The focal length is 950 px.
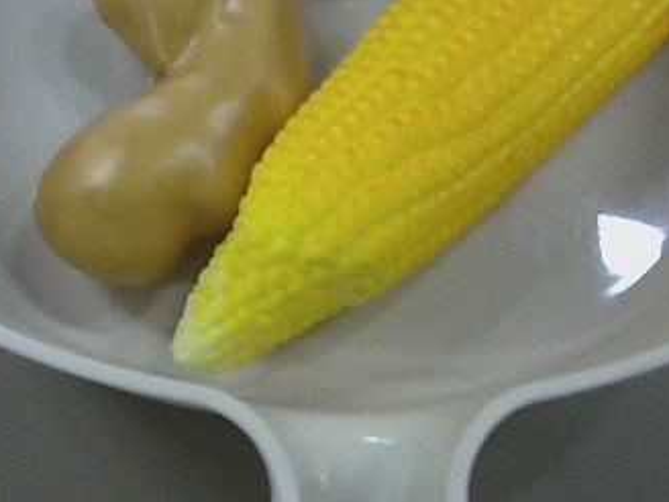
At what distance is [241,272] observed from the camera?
19.0cm

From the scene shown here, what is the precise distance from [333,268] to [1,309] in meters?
0.071

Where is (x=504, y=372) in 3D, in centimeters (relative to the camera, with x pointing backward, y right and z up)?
(-21.2, 3.8, -2.7)

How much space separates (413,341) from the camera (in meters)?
0.212

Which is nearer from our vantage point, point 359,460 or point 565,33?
point 359,460

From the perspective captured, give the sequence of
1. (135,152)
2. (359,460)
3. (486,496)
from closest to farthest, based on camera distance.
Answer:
(359,460) → (135,152) → (486,496)

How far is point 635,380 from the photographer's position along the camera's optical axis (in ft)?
0.731

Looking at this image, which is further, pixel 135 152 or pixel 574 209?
pixel 574 209

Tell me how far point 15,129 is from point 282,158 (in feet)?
0.241

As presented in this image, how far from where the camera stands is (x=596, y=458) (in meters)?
0.217

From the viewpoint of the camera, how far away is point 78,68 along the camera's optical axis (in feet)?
0.754

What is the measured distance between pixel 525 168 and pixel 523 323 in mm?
36

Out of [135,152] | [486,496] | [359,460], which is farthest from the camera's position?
[486,496]

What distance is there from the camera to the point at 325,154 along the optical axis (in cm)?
19.1

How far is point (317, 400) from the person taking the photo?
0.201m

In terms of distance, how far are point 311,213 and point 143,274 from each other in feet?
0.134

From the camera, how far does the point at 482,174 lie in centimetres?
20.0

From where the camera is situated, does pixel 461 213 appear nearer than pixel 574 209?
Yes

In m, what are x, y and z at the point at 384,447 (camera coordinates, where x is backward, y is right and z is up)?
(-0.158, 0.008, -0.033)

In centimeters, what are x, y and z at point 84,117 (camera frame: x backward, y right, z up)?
(-22.6, -6.0, 3.2)

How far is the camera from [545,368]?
8.28 inches

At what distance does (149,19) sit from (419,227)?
0.238ft

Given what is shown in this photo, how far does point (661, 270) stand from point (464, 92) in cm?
6.8
